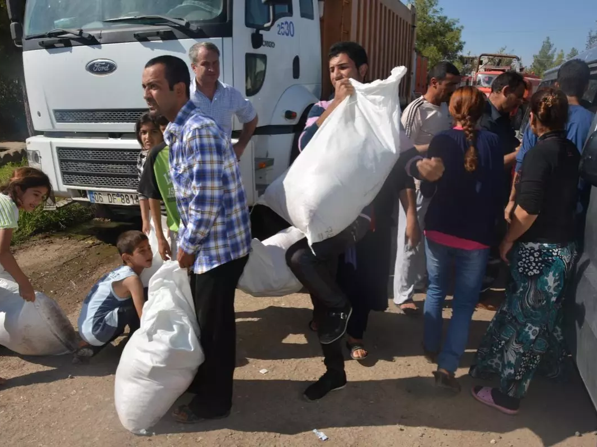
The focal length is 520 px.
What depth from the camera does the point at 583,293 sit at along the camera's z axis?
235 cm

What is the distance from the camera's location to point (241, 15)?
176 inches

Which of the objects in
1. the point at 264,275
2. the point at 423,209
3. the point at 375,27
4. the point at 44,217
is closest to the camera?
the point at 264,275

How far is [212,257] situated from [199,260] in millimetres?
72

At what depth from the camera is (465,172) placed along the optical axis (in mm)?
2708

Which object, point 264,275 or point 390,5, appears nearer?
point 264,275

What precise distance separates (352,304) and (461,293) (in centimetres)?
76

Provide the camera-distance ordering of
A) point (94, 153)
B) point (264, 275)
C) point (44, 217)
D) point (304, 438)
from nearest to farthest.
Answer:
point (304, 438) → point (264, 275) → point (94, 153) → point (44, 217)

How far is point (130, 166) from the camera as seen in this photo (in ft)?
16.4

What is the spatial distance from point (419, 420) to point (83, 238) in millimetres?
4434

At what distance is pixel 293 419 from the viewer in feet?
9.10

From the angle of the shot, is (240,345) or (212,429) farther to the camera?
(240,345)

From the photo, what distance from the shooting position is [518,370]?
9.10ft

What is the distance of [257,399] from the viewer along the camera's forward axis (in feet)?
9.69

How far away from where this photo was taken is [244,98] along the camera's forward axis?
4159mm

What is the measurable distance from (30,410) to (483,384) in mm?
2570

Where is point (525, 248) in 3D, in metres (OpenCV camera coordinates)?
(1.15, 0.13, 2.66)

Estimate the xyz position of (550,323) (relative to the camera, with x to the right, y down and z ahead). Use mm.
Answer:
(1285, 510, 2686)

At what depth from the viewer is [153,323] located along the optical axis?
101 inches

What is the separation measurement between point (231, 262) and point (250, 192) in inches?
87.2

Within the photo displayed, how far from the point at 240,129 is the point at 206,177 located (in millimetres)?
2371

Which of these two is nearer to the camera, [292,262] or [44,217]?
[292,262]

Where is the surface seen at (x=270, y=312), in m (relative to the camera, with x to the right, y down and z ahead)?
(-0.22, 0.69, 4.04)
